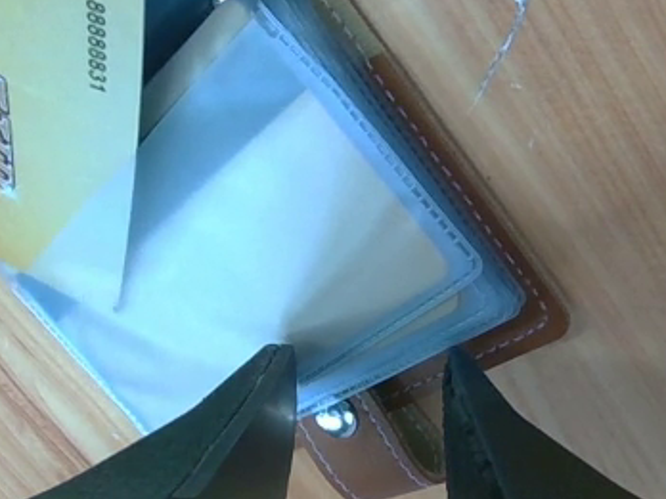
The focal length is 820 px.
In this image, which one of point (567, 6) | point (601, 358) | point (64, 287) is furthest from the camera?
point (64, 287)

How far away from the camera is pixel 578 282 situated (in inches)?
5.43

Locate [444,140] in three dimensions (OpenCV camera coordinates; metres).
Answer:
(0.019, -0.018, 0.135)

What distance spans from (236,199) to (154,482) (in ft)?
0.206

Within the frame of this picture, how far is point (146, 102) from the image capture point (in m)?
0.136

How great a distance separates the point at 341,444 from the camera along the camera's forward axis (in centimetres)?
16.2

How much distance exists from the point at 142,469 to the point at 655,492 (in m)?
0.107

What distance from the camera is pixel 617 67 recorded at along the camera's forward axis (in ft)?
0.386

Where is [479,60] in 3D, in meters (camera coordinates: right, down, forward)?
(0.023, -0.029, 0.126)

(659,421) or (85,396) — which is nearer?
(659,421)

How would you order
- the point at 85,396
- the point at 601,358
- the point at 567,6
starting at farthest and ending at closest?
the point at 85,396 → the point at 601,358 → the point at 567,6

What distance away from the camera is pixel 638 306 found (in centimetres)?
13.6

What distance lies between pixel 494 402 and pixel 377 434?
0.052 metres

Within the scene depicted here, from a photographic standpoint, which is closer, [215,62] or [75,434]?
[215,62]

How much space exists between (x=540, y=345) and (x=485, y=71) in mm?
50

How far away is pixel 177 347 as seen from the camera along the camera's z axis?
16.1cm

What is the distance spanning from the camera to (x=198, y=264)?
0.149 m

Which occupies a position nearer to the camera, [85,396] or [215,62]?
[215,62]

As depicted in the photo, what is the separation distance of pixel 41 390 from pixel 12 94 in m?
0.109

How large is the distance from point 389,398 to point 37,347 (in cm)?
9.7

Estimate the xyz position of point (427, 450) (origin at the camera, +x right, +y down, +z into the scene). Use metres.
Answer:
(0.019, 0.040, 0.161)

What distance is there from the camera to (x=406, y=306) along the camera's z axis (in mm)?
136

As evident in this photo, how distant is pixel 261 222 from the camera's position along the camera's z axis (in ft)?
0.455
